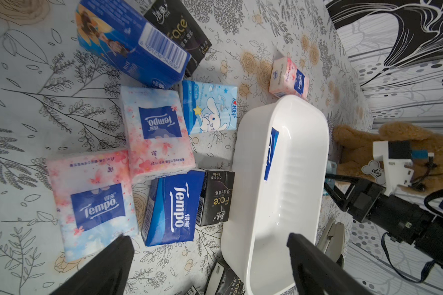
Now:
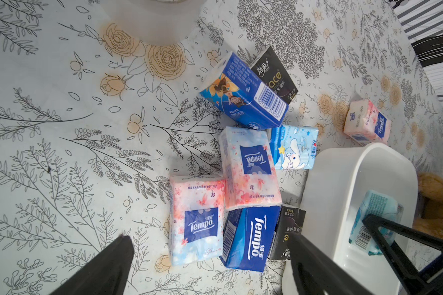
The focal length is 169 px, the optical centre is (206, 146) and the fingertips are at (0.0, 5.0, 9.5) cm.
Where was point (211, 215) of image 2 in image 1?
[111, 193]
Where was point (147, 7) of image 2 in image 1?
out of view
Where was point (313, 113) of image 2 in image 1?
[237, 72]
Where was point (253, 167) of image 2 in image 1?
[157, 131]
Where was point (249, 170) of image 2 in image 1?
[152, 134]
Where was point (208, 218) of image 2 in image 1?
[108, 198]
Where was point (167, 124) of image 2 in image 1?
[36, 89]
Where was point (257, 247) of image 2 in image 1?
[181, 217]
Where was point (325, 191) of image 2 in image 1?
[248, 150]
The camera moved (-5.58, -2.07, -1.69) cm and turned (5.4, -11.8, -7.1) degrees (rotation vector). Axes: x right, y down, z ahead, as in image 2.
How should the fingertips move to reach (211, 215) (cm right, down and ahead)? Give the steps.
Match in image 1: (111, 193)
Lens distortion: small
Corrected for the turn = (111, 193) rotated by (-5.4, 11.8, 7.1) degrees = (145, 196)
Shift in x = 145 - 211 = -66 px
Pixels from centre = 145 - 206 = -61 px
Depth = (focal length · move right - pixels from centre · move ahead) / shift = (169 · (-5.58) - (-61) · (-1.69)) / (-66) = (-943.02 - 103.09) / (-66) = -1046.11 / (-66) = 15.9 cm
Right of the camera ≈ 0.5 cm
Down from the camera ≈ 6.1 cm
From the fingertips = (right, down, depth) - fingertips = (0.5, 6.1, 15.9) - (0.0, 5.0, 9.5) = (0.5, 1.1, 6.4) cm
Would the fingertips close on that exact spot? no
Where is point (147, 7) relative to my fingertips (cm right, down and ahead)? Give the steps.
Match in image 1: out of view, so can't triangulate
Depth by eye ≈ 11.9 cm
Right of the camera ≈ -4.2 cm
Down from the camera ≈ -9.2 cm
From the fingertips = (right, down, depth) - fingertips = (-4.2, -9.2, 11.9) - (0.0, 5.0, 9.5) = (-4.2, -14.2, 2.4) cm
Would the fingertips close on that exact spot? no
